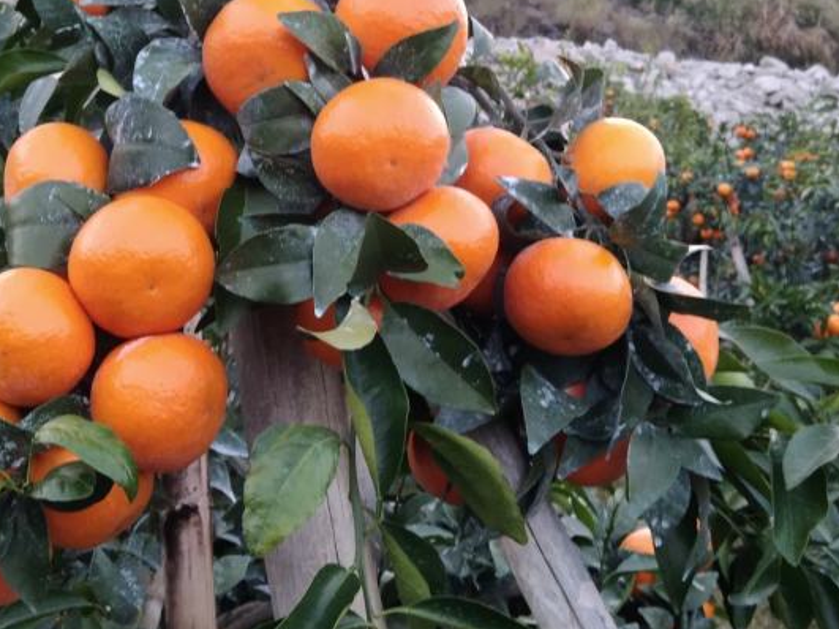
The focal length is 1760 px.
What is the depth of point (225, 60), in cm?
93.3
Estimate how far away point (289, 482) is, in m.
0.859
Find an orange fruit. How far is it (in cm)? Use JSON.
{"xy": [139, 266], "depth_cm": 88.0}
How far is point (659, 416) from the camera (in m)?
0.980
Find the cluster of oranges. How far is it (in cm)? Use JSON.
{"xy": [60, 343], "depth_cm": 87.8}
